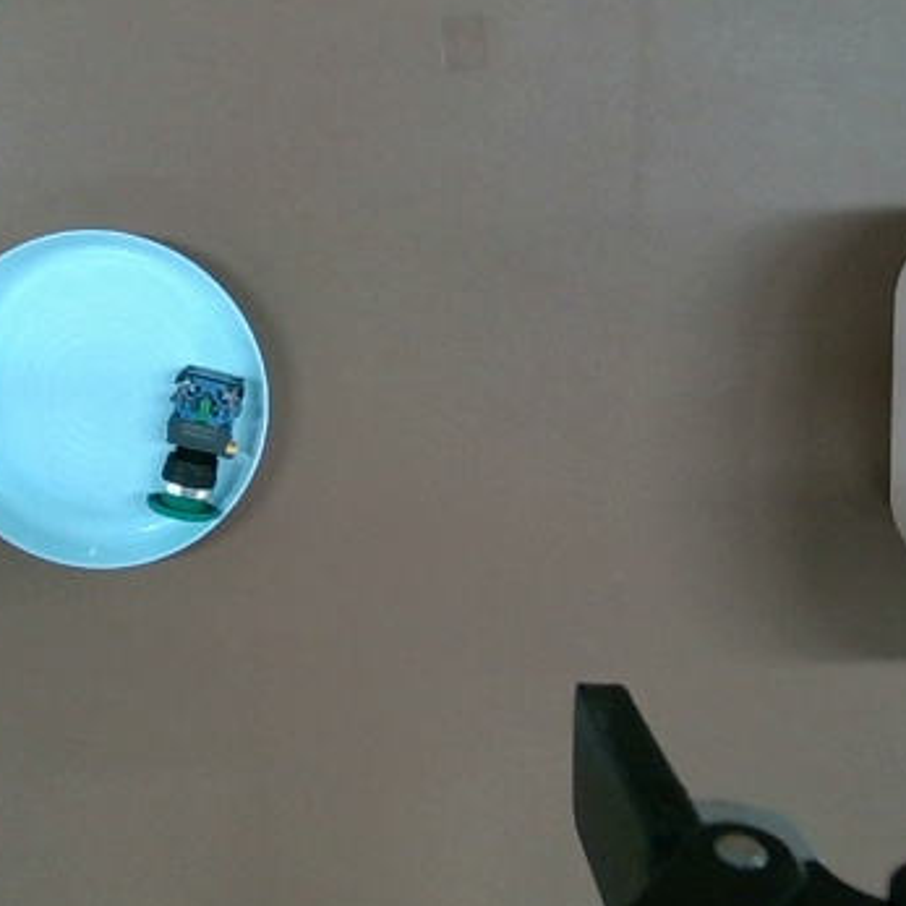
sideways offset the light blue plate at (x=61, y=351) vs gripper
14.6 cm left

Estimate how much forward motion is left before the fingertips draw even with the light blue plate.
39.3 cm

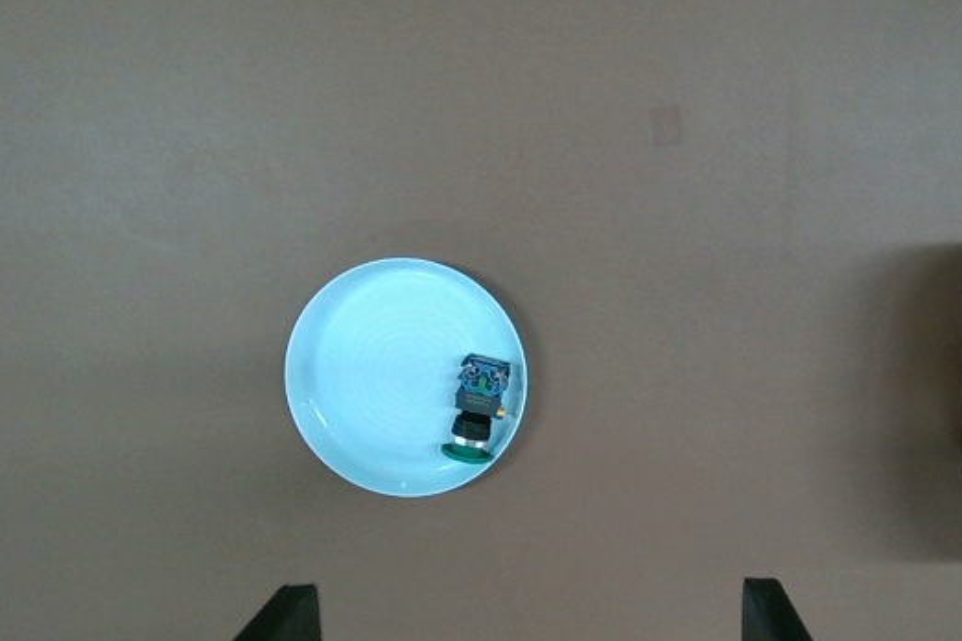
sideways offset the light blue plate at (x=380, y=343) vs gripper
14.6 cm left

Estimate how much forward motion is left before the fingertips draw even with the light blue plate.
39.3 cm

